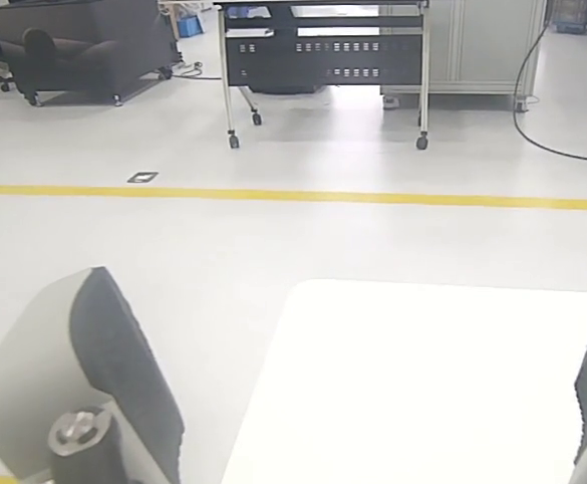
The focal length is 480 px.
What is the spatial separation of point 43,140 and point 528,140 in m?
2.704

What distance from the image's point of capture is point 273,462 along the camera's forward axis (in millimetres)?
359

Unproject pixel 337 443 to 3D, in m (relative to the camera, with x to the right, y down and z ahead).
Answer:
(0.034, 0.158, 0.365)

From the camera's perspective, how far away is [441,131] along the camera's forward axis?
2.656 m

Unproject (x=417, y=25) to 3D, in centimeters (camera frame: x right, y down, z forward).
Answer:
(60.5, -105.7, 234.7)

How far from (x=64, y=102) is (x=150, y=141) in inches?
45.39

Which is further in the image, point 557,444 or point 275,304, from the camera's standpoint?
point 275,304

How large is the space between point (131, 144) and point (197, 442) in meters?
2.053

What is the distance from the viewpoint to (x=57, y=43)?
3.305m

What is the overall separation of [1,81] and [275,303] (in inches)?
133.99

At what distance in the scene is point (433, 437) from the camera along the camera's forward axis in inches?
14.01

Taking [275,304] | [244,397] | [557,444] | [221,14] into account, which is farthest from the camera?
[221,14]

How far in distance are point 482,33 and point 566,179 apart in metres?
1.093

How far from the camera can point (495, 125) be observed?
268.2 cm

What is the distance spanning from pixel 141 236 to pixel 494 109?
2.192m

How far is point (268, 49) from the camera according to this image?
8.018 feet

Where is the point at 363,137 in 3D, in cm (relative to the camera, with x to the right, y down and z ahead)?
(38.7, -57.4, 265.6)

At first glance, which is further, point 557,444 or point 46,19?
point 46,19

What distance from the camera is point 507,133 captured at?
101.09 inches

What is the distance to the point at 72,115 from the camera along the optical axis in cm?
331.1

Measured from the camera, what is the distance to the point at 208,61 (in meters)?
4.327

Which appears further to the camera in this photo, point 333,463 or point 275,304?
point 275,304

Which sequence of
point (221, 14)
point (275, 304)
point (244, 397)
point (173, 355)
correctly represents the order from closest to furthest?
1. point (244, 397)
2. point (173, 355)
3. point (275, 304)
4. point (221, 14)
